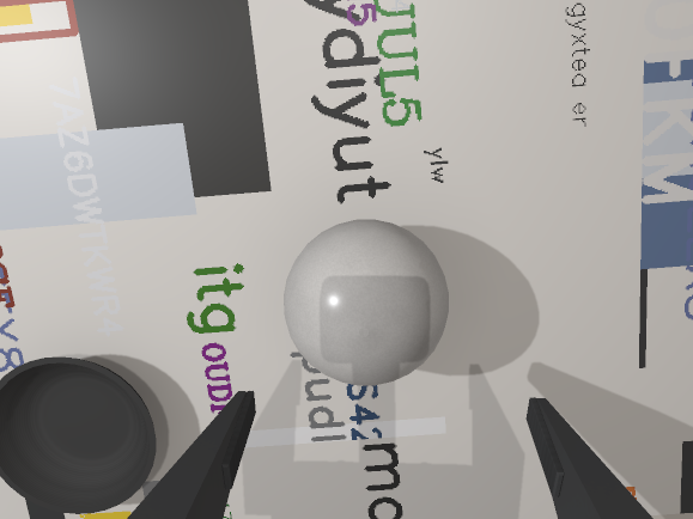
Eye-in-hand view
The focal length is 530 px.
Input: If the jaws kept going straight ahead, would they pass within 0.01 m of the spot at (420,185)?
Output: no
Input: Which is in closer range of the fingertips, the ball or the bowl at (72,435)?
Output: That would be the ball.
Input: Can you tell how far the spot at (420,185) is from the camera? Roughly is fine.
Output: 0.24 m from the camera.
